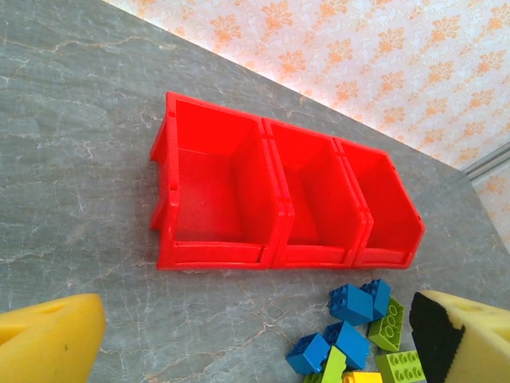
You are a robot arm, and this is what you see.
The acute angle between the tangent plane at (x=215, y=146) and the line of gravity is 0°.
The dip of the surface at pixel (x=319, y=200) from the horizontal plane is 87°.
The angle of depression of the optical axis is 45°.
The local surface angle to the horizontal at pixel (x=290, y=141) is 89°.
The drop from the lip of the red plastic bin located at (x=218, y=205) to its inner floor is 7.7cm.
